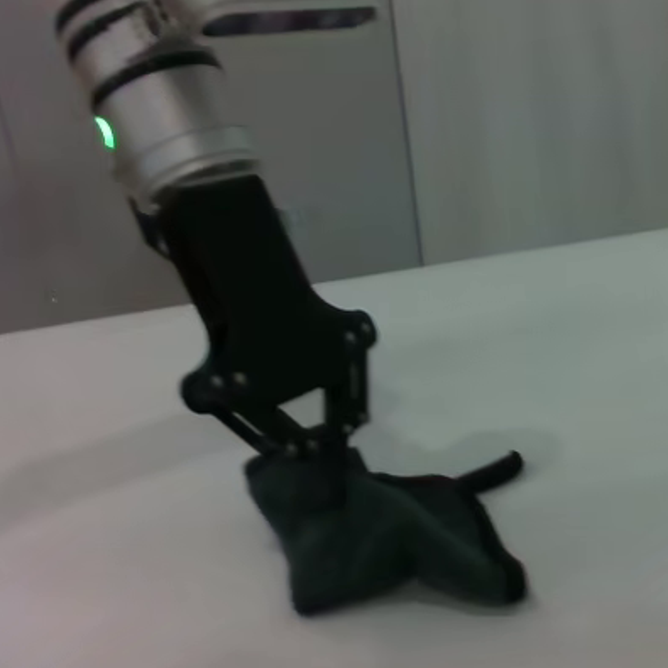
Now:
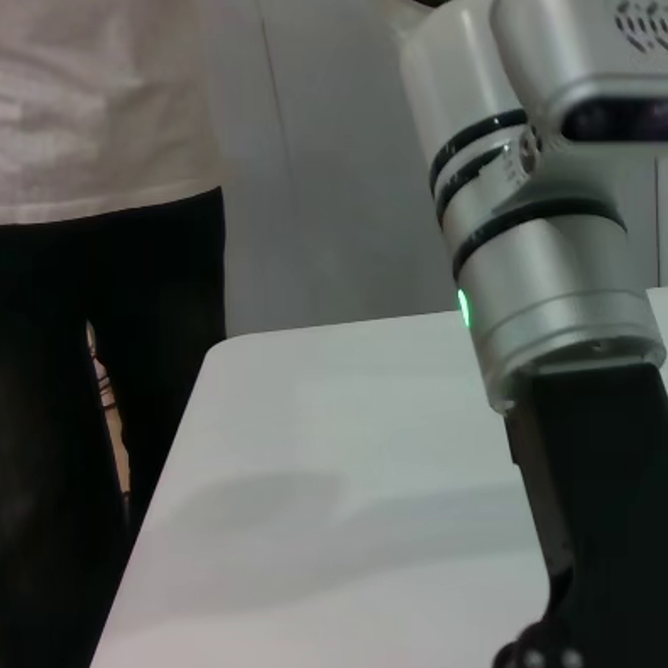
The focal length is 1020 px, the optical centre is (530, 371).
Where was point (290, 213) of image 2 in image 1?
[26, 239]
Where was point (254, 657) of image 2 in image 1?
[22, 625]
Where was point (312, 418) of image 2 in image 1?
[66, 410]
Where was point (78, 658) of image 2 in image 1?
out of view
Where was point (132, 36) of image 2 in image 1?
out of view
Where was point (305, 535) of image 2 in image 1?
[67, 514]
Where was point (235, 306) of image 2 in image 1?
out of view
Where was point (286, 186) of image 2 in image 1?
[20, 210]
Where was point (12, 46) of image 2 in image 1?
out of view
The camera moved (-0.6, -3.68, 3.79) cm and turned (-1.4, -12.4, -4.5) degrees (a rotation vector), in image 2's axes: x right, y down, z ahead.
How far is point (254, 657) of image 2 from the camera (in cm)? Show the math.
Match in image 1: (22, 625)
Lens distortion: too large to triangulate
Estimated depth ≈ 42.3 cm
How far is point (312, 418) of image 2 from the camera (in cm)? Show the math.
Match in image 1: (66, 410)
Lens distortion: small
With the camera's turn undone = (66, 410) rotated by (1.4, 12.4, 4.5) degrees = (311, 357)
Shift in y = 357 - 418 = -61 px
Pixels from centre = 357 - 371 = -14 px
Depth = (focal length × move down - pixels from centre × move ahead) / shift = (1020 × (-3.68) - (-14) × 3.79) / (-61) = (-3753.6 - (-53.06)) / (-61) = -3700.54 / (-61) = 60.7 cm
